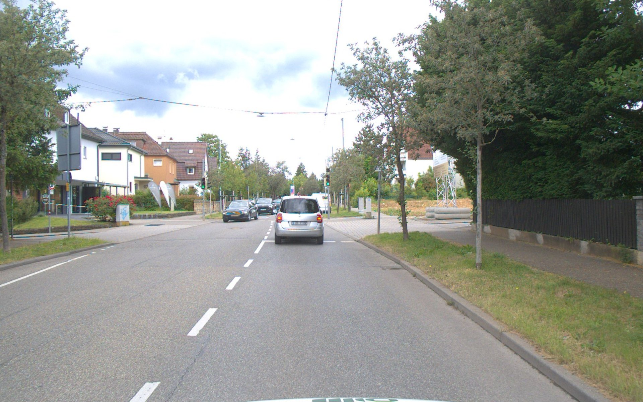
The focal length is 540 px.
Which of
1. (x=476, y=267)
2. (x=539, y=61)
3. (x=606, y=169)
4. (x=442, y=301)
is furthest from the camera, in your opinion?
(x=539, y=61)

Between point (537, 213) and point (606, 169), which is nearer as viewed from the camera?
point (606, 169)

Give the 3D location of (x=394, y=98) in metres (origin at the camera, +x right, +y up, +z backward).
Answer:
(1.99, 2.80, -15.99)

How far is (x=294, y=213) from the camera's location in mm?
17375

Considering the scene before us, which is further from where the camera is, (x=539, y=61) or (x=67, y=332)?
(x=539, y=61)

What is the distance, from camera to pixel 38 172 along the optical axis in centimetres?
2141

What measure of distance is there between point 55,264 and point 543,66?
40.7 feet

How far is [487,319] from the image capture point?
21.8 feet

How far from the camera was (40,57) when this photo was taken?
50.8 feet

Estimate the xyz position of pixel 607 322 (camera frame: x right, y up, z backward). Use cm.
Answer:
(294, -124, -567)

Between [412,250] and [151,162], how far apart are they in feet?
203

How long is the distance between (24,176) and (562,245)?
19.4m

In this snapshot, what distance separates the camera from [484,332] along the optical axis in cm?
636

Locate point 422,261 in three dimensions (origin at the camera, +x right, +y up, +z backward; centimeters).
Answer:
(209, -132, -1173)

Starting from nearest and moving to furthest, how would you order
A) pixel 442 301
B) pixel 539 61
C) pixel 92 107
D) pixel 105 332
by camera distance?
pixel 105 332 → pixel 442 301 → pixel 539 61 → pixel 92 107

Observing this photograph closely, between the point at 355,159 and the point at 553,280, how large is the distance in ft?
136

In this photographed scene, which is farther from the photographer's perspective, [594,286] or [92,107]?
[92,107]

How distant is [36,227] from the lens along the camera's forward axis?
1251 inches

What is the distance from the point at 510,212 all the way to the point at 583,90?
20.2 feet

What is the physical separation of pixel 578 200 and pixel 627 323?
292 inches

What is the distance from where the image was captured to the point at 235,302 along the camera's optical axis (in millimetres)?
7943

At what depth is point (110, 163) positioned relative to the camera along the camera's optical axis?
55959mm

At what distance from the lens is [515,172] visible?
15.9 m
